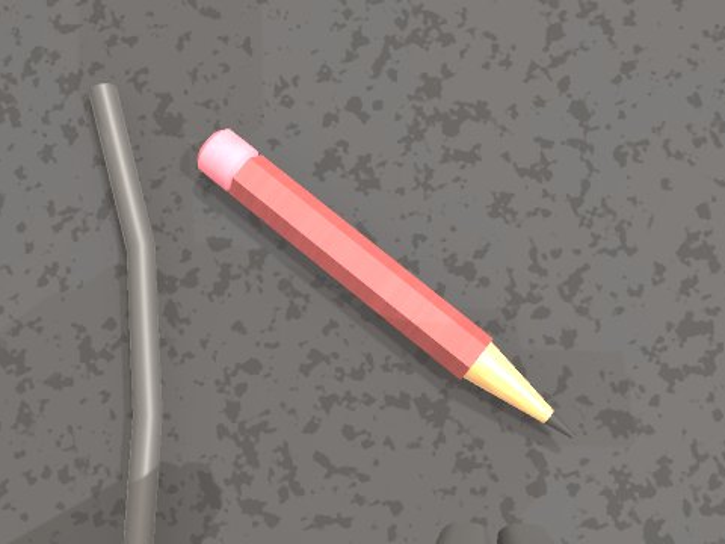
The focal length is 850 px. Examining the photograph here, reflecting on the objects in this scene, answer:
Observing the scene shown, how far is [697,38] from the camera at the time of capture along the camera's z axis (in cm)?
17.4

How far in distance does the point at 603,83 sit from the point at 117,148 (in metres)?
0.099

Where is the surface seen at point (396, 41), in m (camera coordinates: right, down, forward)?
(0.007, -0.048, 0.177)

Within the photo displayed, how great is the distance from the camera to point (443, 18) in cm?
17.7

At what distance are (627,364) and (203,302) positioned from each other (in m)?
0.084

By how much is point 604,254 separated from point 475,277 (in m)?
0.026

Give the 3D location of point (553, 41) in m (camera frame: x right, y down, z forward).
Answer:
(0.040, -0.048, 0.175)

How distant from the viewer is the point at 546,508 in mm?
161

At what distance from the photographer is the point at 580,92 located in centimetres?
17.3

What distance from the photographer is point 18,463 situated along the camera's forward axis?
0.168m

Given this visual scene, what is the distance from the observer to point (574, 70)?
0.174 meters

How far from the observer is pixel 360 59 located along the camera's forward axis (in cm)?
17.7

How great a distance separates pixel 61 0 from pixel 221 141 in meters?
0.052

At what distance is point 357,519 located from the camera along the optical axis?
0.162 meters
